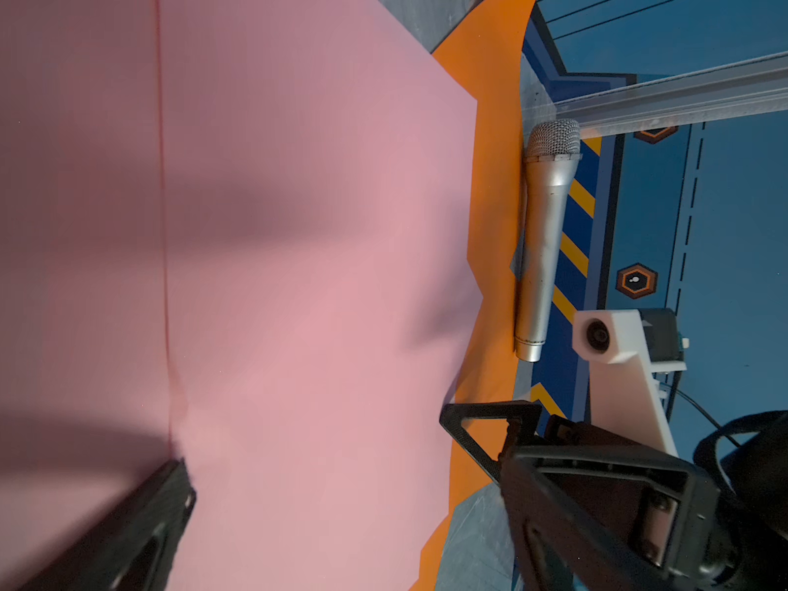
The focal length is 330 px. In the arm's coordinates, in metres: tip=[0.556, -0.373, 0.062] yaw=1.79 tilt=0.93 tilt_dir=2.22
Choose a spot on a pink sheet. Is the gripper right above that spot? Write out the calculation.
Pink sheet: pixel (319, 306)
Spot straight below the gripper: (266, 431)
Gap right in the picture ≈ 0.024 m
Gap up in the picture ≈ 0.040 m
Picture right, in the arm's axes = (cos(yaw), sin(yaw)) = (cos(1.79), sin(1.79)) = (-0.217, 0.976)
Picture up, in the arm's axes = (-sin(yaw), cos(yaw)) = (-0.976, -0.217)
Move = gap right · picture right + gap up · picture up = 0.024 · (-0.217, 0.976) + 0.040 · (-0.976, -0.217) = (-0.044, 0.015) m
New position = tip + move = (0.556, -0.373) + (-0.044, 0.015) = (0.512, -0.358) m
Distance to move = √((-0.044)² + 0.015²) = 0.046 m
Lined up (within 0.02 m)? 0.046 ≥ 0.02, so no
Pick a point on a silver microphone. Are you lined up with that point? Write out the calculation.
Silver microphone: pixel (552, 152)
Spot straight below the gripper: (266, 431)
Gap right in the picture ≈ 0.297 m
Gap up in the picture ≈ 0.140 m
Picture right, in the arm's axes = (cos(yaw), sin(yaw)) = (cos(1.79), sin(1.79)) = (-0.217, 0.976)
Picture up, in the arm's axes = (-sin(yaw), cos(yaw)) = (-0.976, -0.217)
Move = gap right · picture right + gap up · picture up = 0.297 · (-0.217, 0.976) + 0.140 · (-0.976, -0.217) = (-0.201, 0.259) m
New position = tip + move = (0.556, -0.373) + (-0.201, 0.259) = (0.355, -0.114) m
Distance to move = √((-0.201)² + 0.259²) = 0.328 m
Lined up (within 0.02 m)? 0.328 ≥ 0.02, so no
